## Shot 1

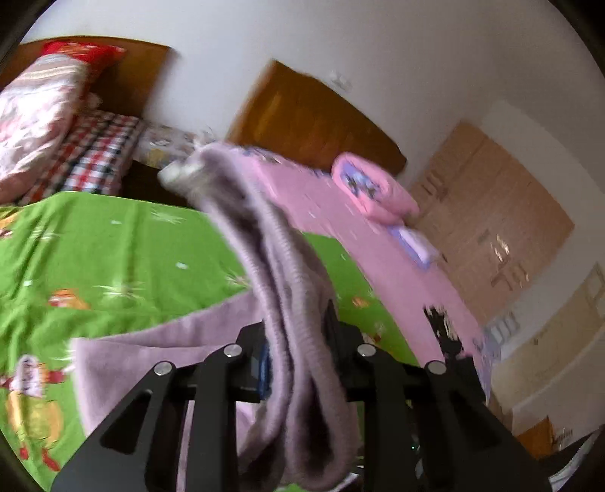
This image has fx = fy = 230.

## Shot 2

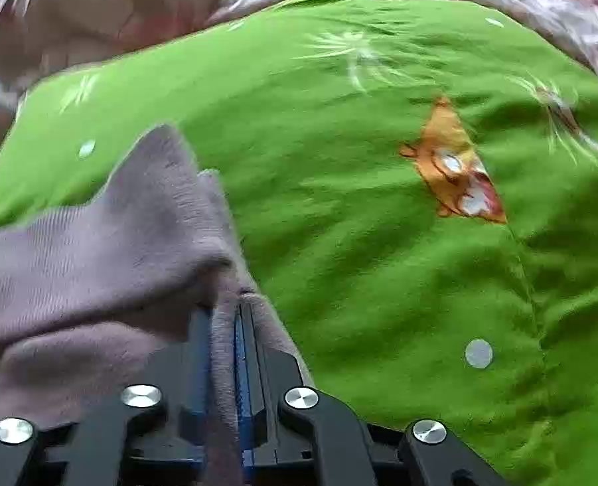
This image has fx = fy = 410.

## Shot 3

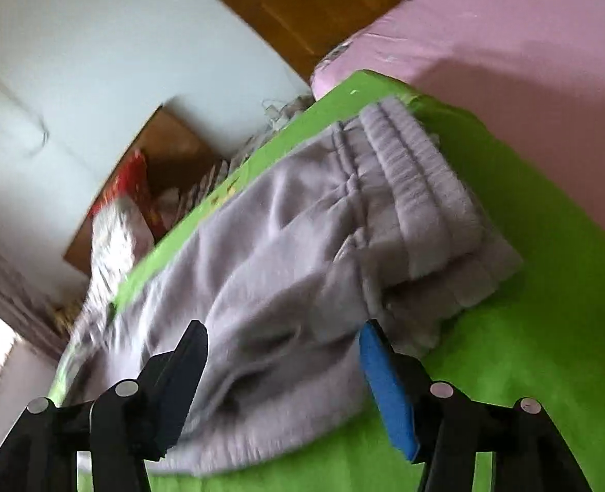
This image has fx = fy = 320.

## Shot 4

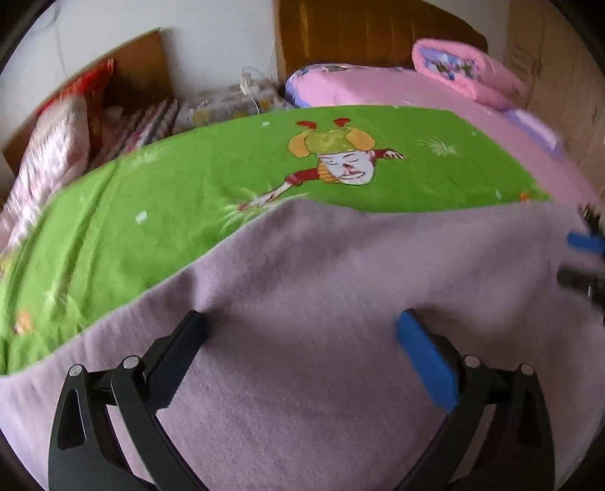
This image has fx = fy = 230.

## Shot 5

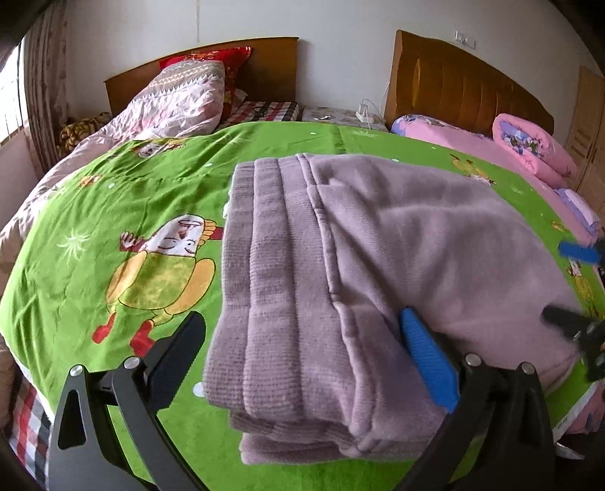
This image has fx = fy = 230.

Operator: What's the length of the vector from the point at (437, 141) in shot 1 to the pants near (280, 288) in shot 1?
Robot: 304.5 centimetres
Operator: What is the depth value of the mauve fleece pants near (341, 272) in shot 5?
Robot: Roughly 10.5 centimetres.
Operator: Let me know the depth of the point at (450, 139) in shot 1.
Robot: The depth is 224.5 centimetres.
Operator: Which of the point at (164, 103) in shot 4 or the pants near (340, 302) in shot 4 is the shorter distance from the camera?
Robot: Should be the pants near (340, 302) in shot 4.
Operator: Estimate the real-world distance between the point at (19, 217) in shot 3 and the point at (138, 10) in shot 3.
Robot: I'd say 175.0 centimetres.
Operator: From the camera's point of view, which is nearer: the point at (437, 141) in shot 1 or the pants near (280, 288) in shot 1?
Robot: The pants near (280, 288) in shot 1 is closest.
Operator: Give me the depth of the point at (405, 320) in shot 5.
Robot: 9.4 centimetres or so.
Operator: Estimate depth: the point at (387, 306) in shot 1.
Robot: I'd estimate 81.4 centimetres.
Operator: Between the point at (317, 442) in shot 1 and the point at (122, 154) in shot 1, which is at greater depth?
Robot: The point at (122, 154) in shot 1 sits farther back.
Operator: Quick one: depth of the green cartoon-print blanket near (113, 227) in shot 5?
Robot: That's 18.6 centimetres.
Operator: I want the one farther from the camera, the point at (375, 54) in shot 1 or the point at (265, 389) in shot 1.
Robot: the point at (375, 54) in shot 1
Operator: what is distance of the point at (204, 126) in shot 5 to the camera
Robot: The depth is 74.8 centimetres.
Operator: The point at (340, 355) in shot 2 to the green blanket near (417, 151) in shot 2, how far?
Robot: 9.0 centimetres or so.
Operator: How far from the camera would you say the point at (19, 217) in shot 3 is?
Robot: Looks like 170.3 centimetres.
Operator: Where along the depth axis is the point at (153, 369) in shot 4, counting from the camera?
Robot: 6.0 centimetres.
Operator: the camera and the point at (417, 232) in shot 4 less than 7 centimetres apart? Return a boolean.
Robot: false
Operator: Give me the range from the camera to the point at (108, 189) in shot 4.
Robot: Its depth is about 19.6 centimetres.
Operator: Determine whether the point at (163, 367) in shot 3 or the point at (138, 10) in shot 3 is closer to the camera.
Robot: Pretty sure it's the point at (163, 367) in shot 3.
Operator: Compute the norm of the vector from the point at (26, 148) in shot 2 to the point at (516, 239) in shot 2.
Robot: roughly 28.7 centimetres
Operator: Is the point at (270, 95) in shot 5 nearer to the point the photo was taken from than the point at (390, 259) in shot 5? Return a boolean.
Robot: false
